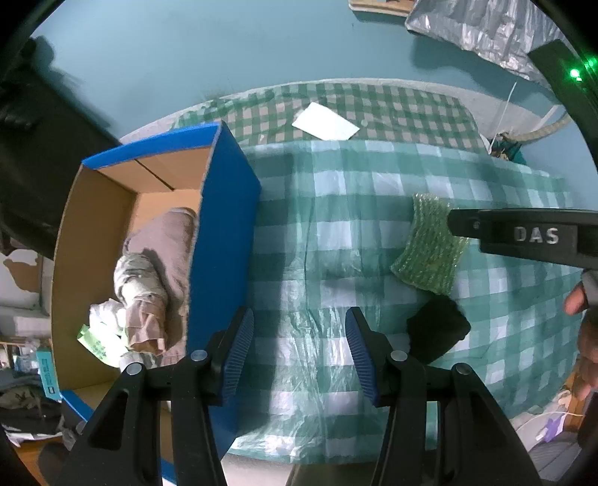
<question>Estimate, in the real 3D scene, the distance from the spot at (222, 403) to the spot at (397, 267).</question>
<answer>about 19.1 centimeters</answer>
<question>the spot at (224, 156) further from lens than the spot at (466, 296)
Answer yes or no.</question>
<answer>no</answer>
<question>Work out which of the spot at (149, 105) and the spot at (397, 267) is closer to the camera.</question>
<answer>the spot at (397, 267)</answer>
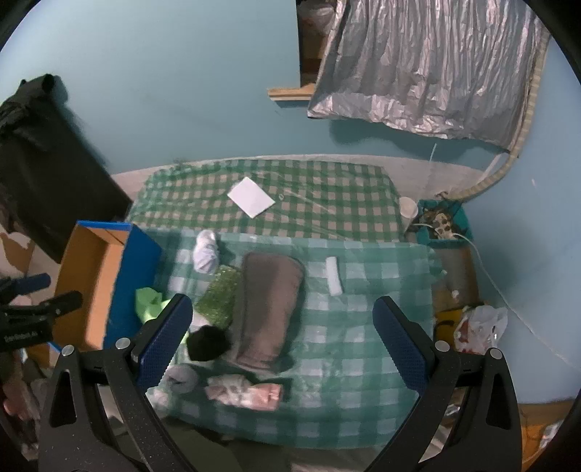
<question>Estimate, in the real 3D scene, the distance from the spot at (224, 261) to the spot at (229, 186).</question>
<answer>about 59.3 centimeters</answer>
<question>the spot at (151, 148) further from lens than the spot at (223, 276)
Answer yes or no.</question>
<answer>yes</answer>
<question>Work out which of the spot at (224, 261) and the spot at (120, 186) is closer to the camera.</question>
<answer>the spot at (224, 261)</answer>
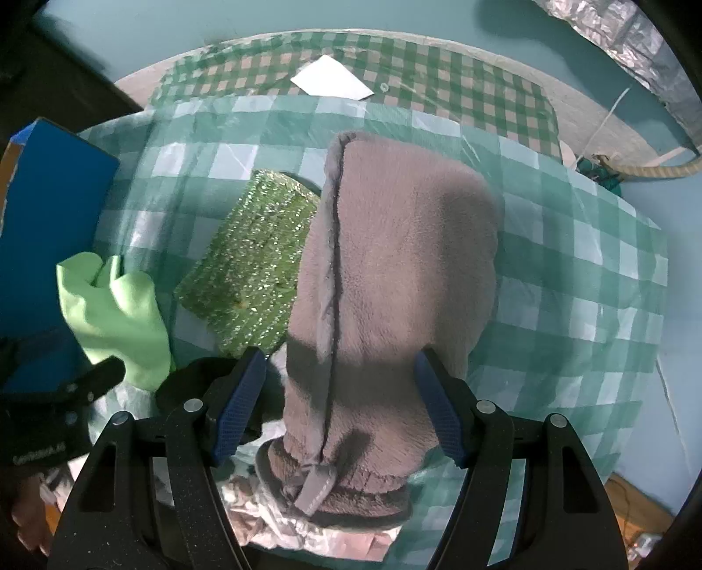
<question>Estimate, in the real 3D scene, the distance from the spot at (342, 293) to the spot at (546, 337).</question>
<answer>about 14.8 centimeters</answer>
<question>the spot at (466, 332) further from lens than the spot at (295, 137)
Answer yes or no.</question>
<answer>no</answer>
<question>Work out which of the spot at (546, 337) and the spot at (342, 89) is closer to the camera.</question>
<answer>the spot at (546, 337)</answer>
